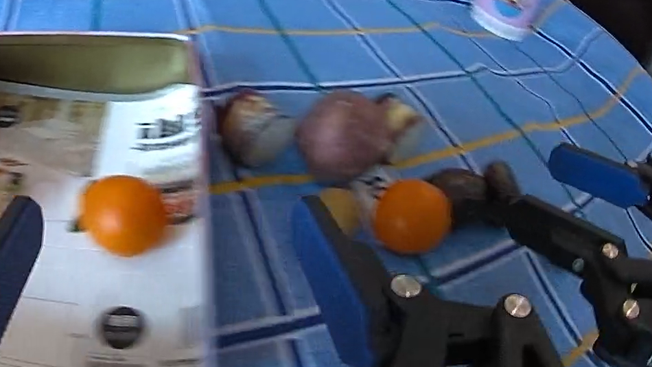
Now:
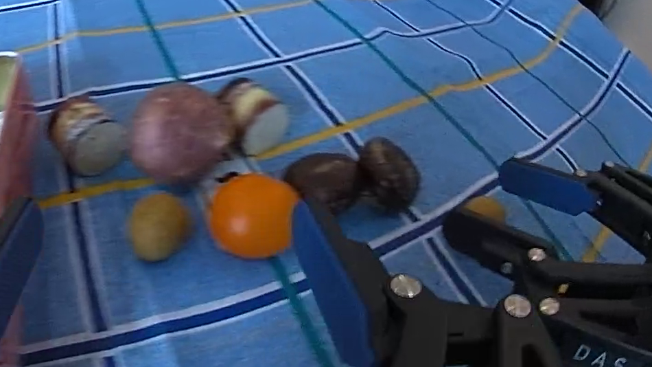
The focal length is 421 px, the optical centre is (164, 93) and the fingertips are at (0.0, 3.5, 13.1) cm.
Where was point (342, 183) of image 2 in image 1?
[476, 195]
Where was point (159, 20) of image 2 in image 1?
[287, 26]
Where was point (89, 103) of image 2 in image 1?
[259, 97]
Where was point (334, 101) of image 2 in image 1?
[449, 124]
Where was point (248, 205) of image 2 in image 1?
[410, 207]
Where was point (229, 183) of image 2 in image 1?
[390, 186]
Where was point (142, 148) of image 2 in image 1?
[321, 146]
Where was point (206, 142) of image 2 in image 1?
[374, 147]
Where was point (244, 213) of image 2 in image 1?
[406, 214]
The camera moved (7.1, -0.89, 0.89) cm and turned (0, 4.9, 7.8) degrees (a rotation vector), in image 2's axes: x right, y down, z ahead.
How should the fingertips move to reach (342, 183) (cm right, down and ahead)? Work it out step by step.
In image 1: (476, 195)
Lens distortion: too large to triangulate
Depth ~ 17.3 cm
Right of the camera ~ 7.9 cm
Down from the camera ~ 4.0 cm
From the fingertips = (right, down, depth) - fingertips = (7.9, 4.0, 17.3) - (0.0, 3.5, 13.1) = (7.9, 0.5, 4.2) cm
Between the fingers? no
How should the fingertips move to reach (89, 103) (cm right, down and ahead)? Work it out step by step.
In image 1: (259, 97)
Lens distortion: small
With the camera's turn undone = (259, 97) rotated by (0, -4.9, -7.8) degrees = (222, 87)
Parallax in x = 222 - 89 = 133 px
Pixels from centre = 222 - 164 = 58 px
Depth = (focal length * move right - pixels from centre * move ahead) / parallax = (421 * 7.1 - 58 * 0.89) / 133 = (2989.1 - 51.62) / 133 = 2937.48 / 133 = 22.1 cm
Right of the camera = (x - centre x) * depth / focal length = (89 - 164) * 22.1 / 421 = -3.9 cm
Down from the camera = (y - centre y) * depth / focal length = (103 - 93) * 22.1 / 421 = 0.5 cm
From the fingertips = (right, down, depth) - fingertips = (-3.9, 0.5, 22.1) - (0.0, 3.5, 13.1) = (-3.9, -3.0, 9.0) cm
Between the fingers? no
